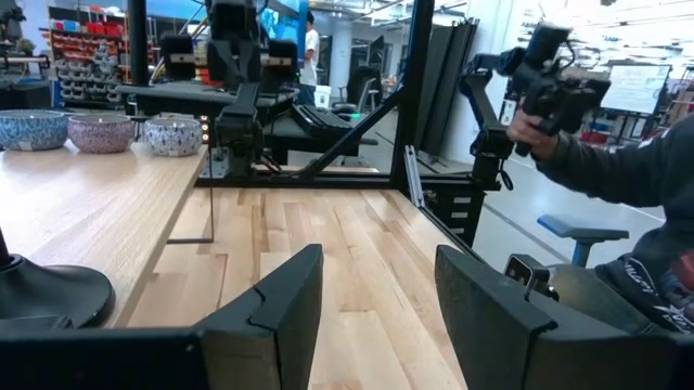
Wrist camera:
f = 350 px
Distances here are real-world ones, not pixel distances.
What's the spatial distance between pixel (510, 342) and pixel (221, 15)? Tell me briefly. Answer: About 53.1 cm, straight-line.
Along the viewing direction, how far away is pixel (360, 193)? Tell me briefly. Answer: 69.1 cm or so.
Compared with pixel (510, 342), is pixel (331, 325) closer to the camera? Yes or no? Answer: No.
